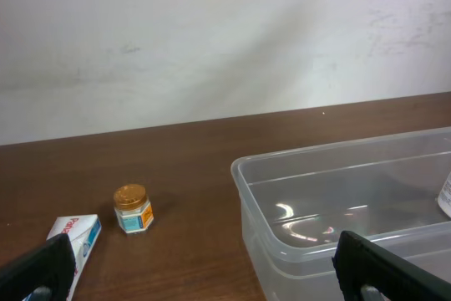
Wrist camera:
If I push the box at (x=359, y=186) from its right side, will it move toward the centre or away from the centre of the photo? Toward the centre.
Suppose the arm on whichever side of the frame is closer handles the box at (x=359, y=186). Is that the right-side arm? Yes.
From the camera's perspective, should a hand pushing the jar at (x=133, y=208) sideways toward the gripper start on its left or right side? Left.
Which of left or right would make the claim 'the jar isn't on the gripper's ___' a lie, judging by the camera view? Left.
